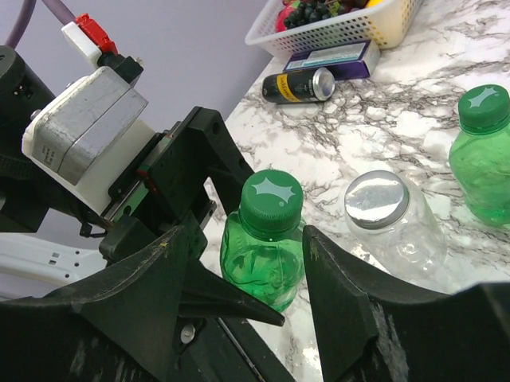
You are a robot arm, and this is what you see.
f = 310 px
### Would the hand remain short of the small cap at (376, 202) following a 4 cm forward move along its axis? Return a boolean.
True

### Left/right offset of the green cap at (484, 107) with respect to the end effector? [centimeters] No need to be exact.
Right by 16 cm

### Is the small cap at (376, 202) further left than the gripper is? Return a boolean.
False

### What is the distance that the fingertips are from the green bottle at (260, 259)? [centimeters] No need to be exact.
Roughly 3 cm

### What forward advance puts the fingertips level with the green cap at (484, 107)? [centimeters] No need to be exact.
Roughly 10 cm

